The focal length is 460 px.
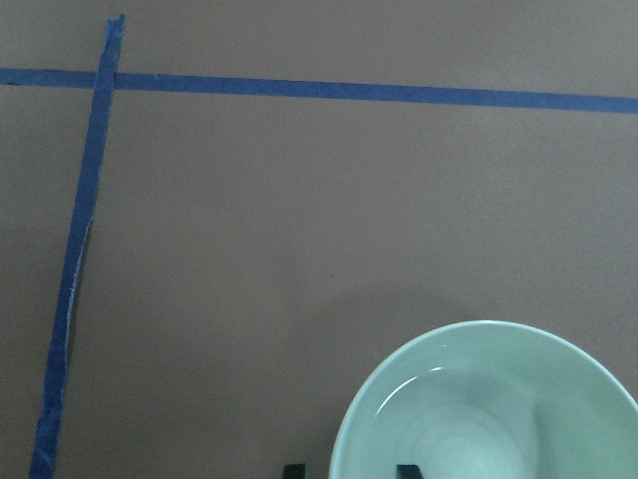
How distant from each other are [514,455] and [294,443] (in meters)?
0.096

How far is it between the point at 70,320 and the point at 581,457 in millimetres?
228

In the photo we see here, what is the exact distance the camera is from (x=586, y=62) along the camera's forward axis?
0.263 meters

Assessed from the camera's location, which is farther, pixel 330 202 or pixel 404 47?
pixel 404 47

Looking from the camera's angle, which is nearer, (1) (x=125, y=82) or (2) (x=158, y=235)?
(2) (x=158, y=235)

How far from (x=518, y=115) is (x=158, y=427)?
0.237 m

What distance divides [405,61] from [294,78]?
62mm

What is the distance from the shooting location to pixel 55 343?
8.13 inches

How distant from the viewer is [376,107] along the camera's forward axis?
9.74 inches

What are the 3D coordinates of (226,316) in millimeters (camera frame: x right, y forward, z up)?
(-43, 214, -34)

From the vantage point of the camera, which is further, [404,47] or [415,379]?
[404,47]

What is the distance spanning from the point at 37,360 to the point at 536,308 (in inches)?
9.10

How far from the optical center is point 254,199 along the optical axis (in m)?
0.230

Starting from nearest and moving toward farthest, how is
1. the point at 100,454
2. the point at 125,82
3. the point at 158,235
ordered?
the point at 100,454 → the point at 158,235 → the point at 125,82

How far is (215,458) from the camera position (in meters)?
0.198

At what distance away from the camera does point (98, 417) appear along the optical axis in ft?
0.655

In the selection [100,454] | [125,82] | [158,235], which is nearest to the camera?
[100,454]

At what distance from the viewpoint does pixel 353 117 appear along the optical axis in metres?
0.245

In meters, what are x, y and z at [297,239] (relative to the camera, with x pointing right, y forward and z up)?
(-0.011, 0.226, 0.002)

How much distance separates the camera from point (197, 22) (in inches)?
10.05

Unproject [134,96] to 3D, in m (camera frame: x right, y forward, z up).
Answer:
(-0.096, 0.241, 0.076)

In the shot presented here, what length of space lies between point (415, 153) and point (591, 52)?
12.6cm

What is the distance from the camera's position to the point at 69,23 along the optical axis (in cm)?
25.1
